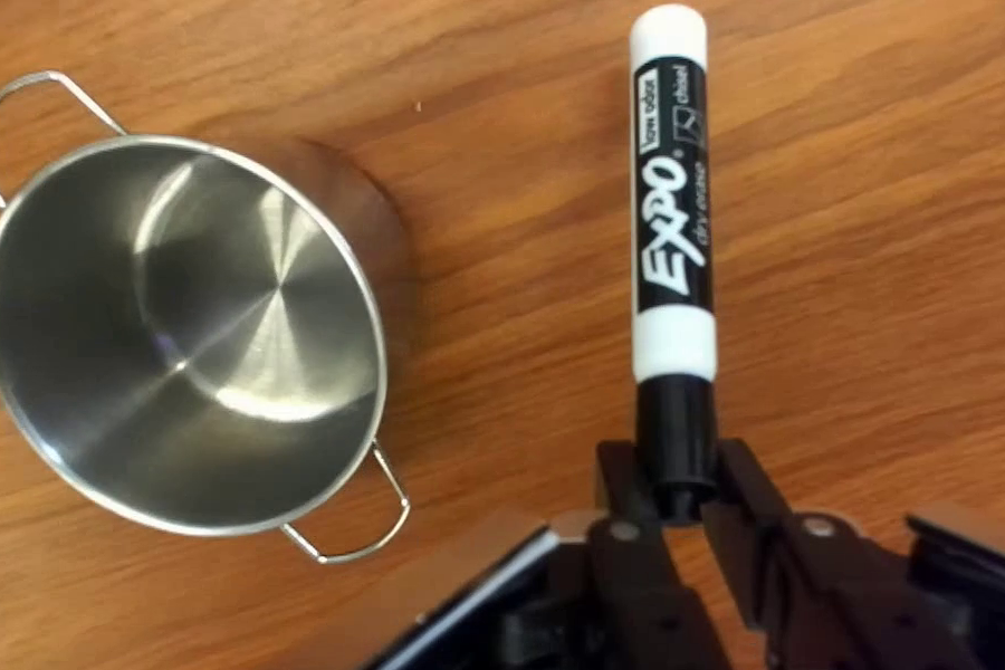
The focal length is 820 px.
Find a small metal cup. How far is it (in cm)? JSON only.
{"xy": [181, 319], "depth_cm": 26.1}
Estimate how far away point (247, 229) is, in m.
0.253
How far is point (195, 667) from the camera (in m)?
0.313
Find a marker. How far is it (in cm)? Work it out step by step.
Location: (672, 310)
Endpoints: (632, 264), (710, 263)
Size in the image = √((710 − 632)² + (264 − 263)²) = 78 px
Real size ≈ 1.6 cm
Distance from the camera = focal length × real size ÷ size in the image = 820 × 1.6 ÷ 78 = 16.8 cm
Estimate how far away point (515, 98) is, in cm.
23.9
